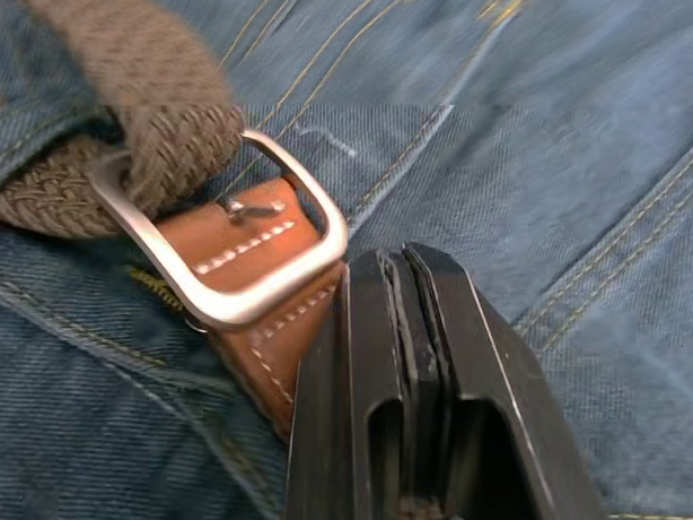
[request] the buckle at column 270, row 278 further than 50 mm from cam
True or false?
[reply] true
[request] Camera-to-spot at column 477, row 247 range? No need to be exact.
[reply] ~115 mm
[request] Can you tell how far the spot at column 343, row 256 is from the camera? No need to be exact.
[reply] ~99 mm
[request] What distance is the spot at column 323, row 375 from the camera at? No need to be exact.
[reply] ~63 mm
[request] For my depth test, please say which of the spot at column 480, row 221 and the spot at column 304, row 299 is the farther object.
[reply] the spot at column 480, row 221
